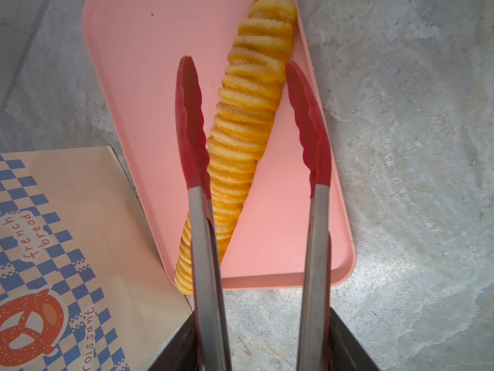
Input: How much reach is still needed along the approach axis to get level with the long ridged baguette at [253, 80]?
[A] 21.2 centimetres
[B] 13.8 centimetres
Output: [B] 13.8 centimetres
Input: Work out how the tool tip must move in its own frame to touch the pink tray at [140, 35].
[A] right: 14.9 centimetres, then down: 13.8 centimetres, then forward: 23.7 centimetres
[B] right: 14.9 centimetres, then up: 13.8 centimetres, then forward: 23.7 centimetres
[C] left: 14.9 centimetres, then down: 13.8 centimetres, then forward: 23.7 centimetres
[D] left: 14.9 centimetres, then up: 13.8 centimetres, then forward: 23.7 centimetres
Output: [D] left: 14.9 centimetres, then up: 13.8 centimetres, then forward: 23.7 centimetres
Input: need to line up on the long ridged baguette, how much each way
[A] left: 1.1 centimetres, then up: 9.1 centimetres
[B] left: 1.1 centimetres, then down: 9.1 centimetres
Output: [A] left: 1.1 centimetres, then up: 9.1 centimetres
